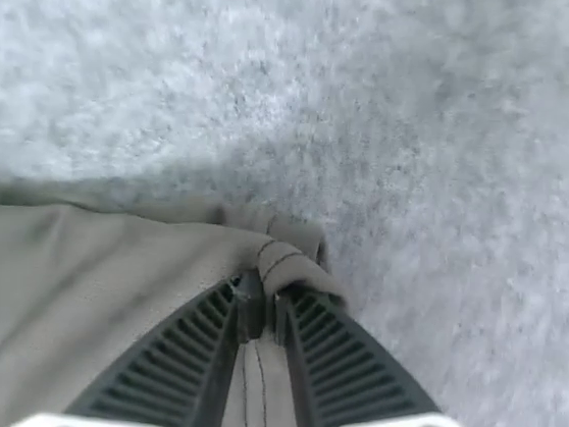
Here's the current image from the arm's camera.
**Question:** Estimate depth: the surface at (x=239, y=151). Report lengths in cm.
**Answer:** approx. 18.5 cm

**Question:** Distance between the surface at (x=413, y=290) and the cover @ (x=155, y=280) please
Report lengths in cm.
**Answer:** approx. 10.6 cm

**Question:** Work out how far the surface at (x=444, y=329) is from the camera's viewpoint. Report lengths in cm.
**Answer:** approx. 19.9 cm

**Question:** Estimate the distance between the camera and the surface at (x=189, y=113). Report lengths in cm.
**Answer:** approx. 18.2 cm

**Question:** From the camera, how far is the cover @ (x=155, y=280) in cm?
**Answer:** approx. 16.6 cm

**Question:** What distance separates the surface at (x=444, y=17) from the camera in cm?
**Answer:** approx. 17.8 cm

